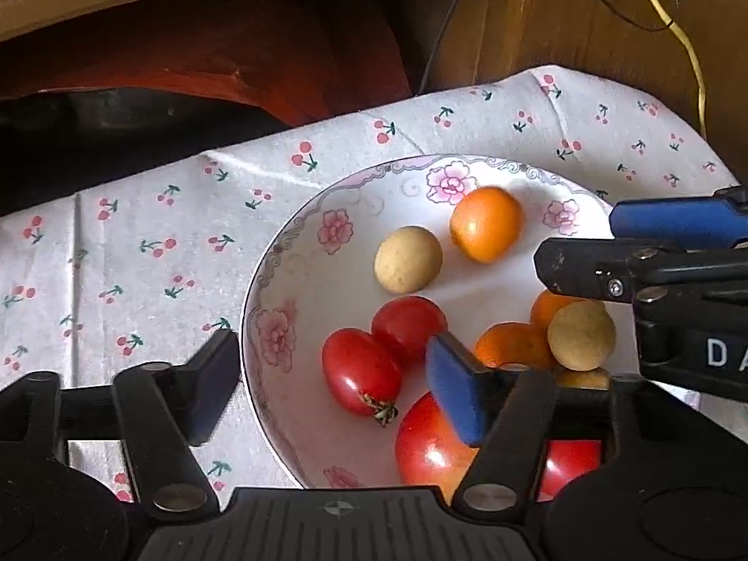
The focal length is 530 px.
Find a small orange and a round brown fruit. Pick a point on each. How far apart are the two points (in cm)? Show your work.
Small orange: at (485, 223), depth: about 21.4 cm
Round brown fruit: at (408, 260), depth: about 21.2 cm
Offset in the image plane: about 3.6 cm
Depth offset = 21.4 - 21.2 = 0.2 cm
Distance = sqrt(offset in the image plane^2 + depth offset^2) = sqrt(3.6^2 + 0.2^2) = 3.6 cm
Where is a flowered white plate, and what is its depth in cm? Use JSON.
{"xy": [270, 281], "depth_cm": 19.4}
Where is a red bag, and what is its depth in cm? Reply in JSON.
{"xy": [199, 78], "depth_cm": 28.1}
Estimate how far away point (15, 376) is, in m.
0.193
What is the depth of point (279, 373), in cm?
17.6
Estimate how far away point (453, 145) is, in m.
0.275
